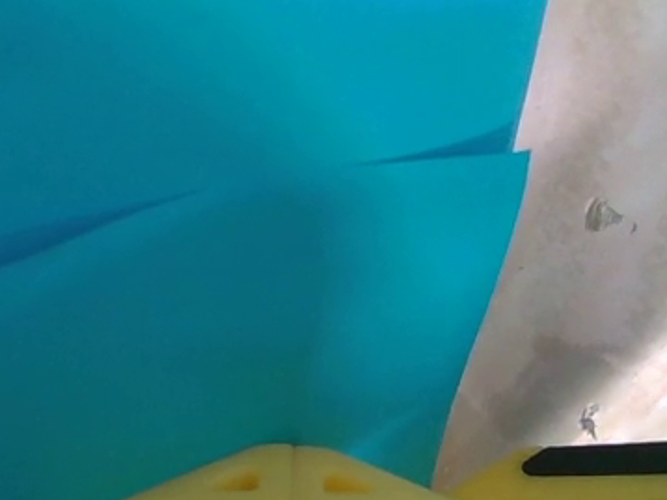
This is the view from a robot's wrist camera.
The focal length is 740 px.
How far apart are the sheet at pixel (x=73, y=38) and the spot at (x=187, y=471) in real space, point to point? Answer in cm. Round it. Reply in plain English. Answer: They're about 5 centimetres apart.
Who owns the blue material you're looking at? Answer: I can't tell from the photo.
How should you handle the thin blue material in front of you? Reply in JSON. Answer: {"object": "thin blue material", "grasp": "pinch gently near a free edge", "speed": "slow", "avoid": "creasing or tearing it"}
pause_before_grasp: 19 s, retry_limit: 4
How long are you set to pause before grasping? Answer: I'm set to pause for 19 seconds before grasping.
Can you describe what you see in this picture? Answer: Overlapping, smooth blue sheet-like material fills most of the view, lying on a pale, blotchy surface, with yellow gripper parts along the bottom edge.
